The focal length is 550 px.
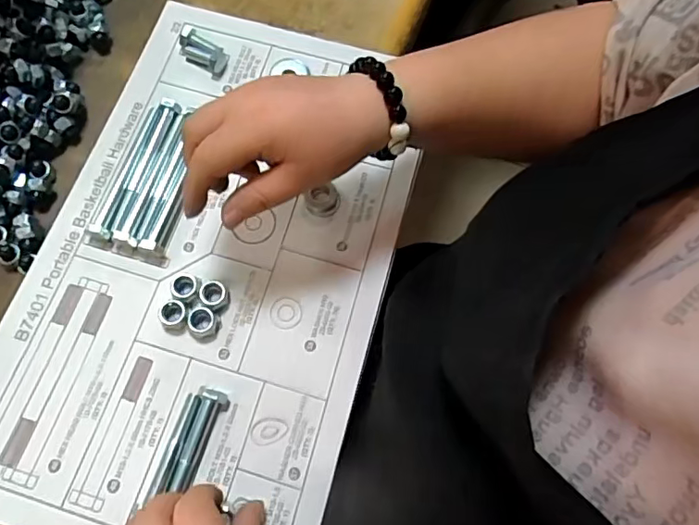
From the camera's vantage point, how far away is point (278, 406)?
334 mm

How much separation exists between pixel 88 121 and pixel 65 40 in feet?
0.235

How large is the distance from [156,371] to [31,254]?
12.4 centimetres

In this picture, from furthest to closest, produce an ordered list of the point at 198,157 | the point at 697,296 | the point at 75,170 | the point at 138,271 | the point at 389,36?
the point at 389,36
the point at 75,170
the point at 138,271
the point at 198,157
the point at 697,296

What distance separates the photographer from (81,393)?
0.324 m

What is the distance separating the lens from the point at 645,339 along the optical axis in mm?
181

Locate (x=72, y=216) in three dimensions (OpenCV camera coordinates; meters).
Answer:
(-0.191, -0.032, 0.362)

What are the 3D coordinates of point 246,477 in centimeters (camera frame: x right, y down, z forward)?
(-6.0, 12.4, 31.7)

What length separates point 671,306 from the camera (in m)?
0.180

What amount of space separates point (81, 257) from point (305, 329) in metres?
0.157

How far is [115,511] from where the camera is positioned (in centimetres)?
30.2

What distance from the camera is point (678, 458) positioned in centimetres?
16.8

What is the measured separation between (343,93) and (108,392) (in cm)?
22.3

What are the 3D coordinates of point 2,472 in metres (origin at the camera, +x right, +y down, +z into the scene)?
(-0.199, 0.120, 0.301)

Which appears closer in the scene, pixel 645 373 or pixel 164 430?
pixel 645 373

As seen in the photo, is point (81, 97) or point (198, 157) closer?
point (198, 157)

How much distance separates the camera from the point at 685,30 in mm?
252

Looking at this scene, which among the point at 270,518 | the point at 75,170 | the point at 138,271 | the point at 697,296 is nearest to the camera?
the point at 697,296

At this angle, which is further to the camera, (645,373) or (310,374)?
(310,374)

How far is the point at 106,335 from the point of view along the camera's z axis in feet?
1.109

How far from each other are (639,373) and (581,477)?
38mm

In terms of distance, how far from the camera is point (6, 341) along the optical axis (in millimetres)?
328

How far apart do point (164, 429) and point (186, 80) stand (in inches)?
9.97
